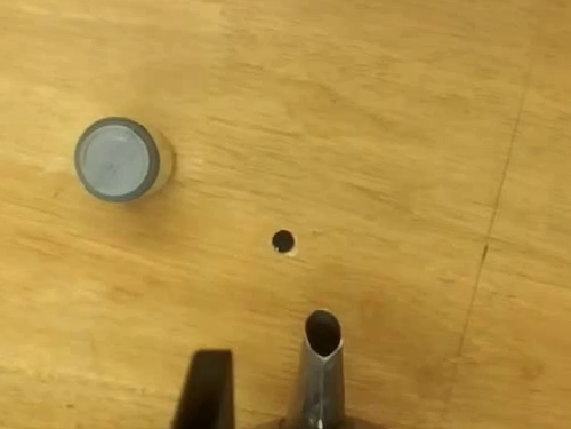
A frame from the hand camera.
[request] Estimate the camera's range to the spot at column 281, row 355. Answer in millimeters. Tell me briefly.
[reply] 338 mm, roughly.
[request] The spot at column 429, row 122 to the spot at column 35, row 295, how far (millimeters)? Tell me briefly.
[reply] ~173 mm
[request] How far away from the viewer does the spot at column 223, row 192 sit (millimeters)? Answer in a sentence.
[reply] The depth is 338 mm.
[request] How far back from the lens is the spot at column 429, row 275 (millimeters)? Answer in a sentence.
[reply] The spot at column 429, row 275 sits about 338 mm away.
